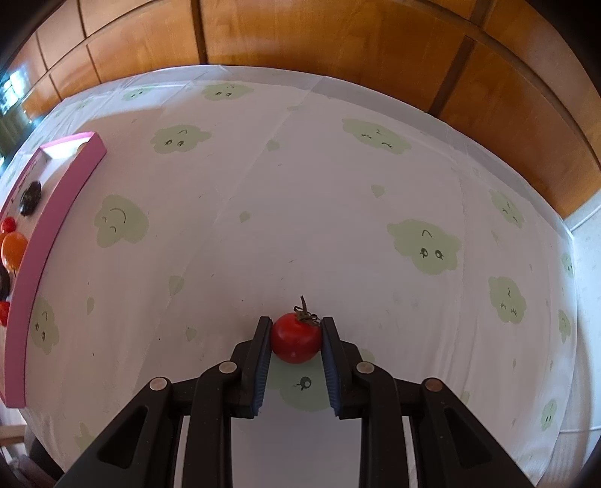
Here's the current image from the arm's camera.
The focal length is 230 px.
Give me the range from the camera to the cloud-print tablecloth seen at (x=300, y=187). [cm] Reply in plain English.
From where the picture was taken, the cloud-print tablecloth seen at (x=300, y=187) is about 16.0 cm away.

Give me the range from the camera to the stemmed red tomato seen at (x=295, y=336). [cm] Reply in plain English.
From where the picture was taken, the stemmed red tomato seen at (x=295, y=336) is about 10.4 cm away.

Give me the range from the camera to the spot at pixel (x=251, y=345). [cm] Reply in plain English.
From where the picture was taken, the spot at pixel (x=251, y=345) is about 9.1 cm away.

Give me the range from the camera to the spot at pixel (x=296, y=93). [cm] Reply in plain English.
From where the picture was taken, the spot at pixel (x=296, y=93) is about 21.0 cm away.

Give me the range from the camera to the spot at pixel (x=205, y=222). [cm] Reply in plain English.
From where the picture was taken, the spot at pixel (x=205, y=222) is about 14.4 cm away.

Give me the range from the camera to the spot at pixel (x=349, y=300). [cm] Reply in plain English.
From where the picture was taken, the spot at pixel (x=349, y=300) is about 13.3 cm away.

